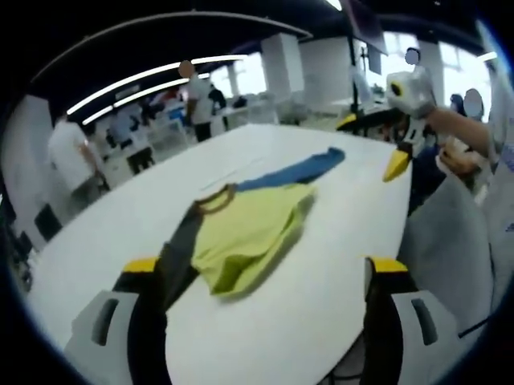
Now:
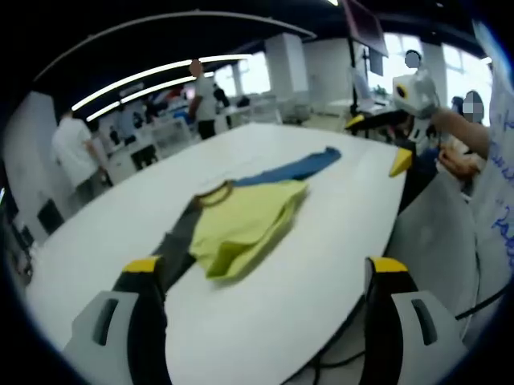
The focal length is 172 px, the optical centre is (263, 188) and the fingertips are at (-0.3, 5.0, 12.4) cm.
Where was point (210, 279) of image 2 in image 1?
[215, 295]
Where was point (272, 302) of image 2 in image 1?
[284, 319]
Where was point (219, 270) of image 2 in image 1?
[225, 285]
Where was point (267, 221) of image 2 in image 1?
[274, 230]
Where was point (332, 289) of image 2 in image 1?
[346, 302]
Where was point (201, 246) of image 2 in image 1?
[204, 259]
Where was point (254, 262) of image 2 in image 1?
[262, 276]
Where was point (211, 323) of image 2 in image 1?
[219, 342]
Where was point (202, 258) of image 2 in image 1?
[206, 272]
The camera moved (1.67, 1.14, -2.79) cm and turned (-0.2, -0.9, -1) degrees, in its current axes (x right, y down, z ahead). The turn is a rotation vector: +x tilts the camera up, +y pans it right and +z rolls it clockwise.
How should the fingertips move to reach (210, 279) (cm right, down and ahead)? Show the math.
Same point in image 1: (215, 295)
Lens distortion: too large to triangulate
Depth by eye ~ 25.6 cm
Right of the camera ~ -9.2 cm
Down from the camera ~ 15.7 cm
Offset = (right, down, depth) - fingertips = (-9.2, 15.7, 25.6) - (-0.3, 5.0, 12.4) = (-8.9, 10.7, 13.2) cm
Between the fingers? no
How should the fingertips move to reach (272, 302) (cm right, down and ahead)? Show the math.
Same point in image 1: (284, 319)
Lens distortion: too large to triangulate
Depth by eye ~ 22.9 cm
Right of the camera ~ 1.5 cm
Down from the camera ~ 18.2 cm
Offset = (right, down, depth) - fingertips = (1.5, 18.2, 22.9) - (-0.3, 5.0, 12.4) = (1.8, 13.2, 10.5) cm
Between the fingers? no
